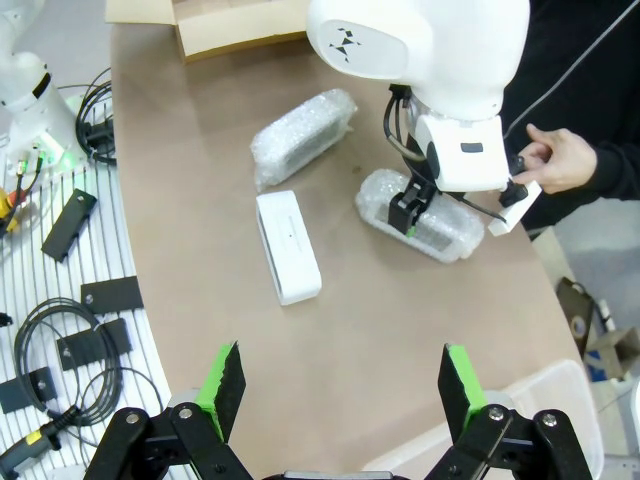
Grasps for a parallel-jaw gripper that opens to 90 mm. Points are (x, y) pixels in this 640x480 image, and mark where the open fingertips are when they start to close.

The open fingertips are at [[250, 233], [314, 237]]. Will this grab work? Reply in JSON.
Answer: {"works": true}

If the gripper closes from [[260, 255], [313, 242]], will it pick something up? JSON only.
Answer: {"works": true}

